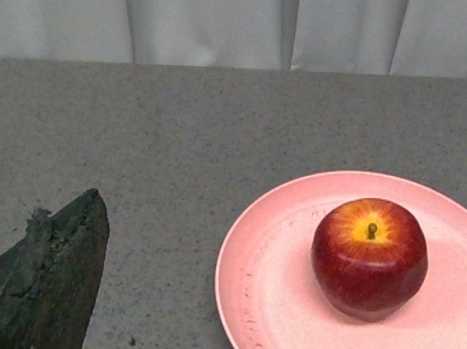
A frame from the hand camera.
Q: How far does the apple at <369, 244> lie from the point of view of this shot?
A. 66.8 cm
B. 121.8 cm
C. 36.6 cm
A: C.
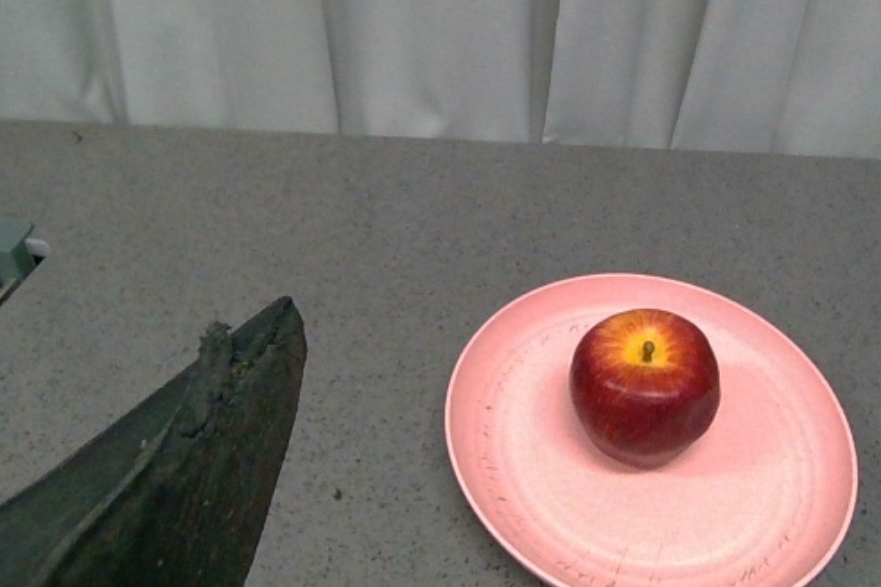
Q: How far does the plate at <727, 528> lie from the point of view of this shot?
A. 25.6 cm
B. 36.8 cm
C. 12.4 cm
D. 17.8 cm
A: B.
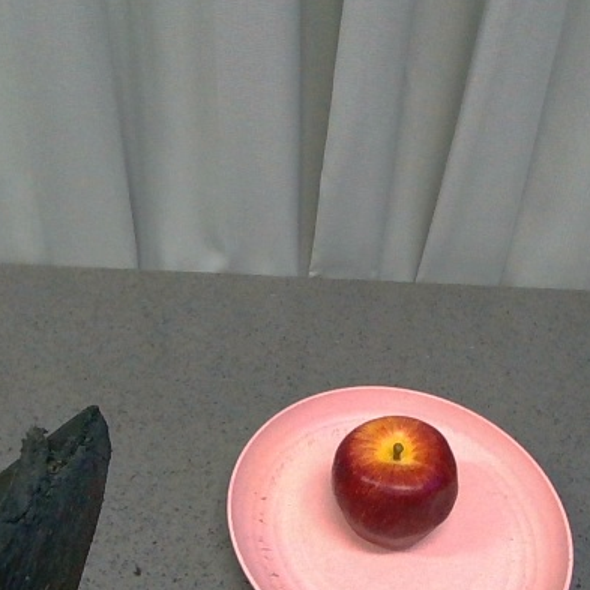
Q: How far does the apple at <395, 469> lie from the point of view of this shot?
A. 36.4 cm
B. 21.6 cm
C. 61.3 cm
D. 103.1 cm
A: A.
